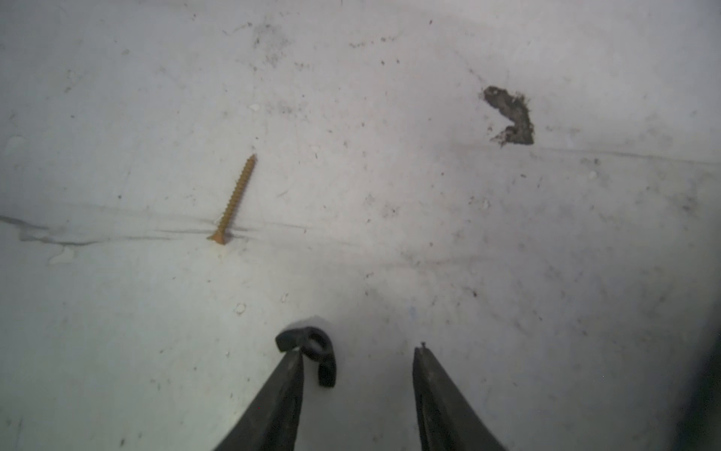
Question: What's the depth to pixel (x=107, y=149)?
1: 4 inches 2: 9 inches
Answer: 1

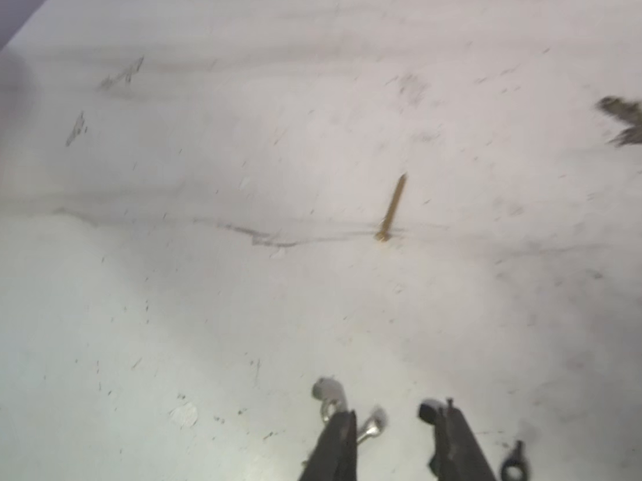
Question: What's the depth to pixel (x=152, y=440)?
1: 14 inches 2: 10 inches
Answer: 2

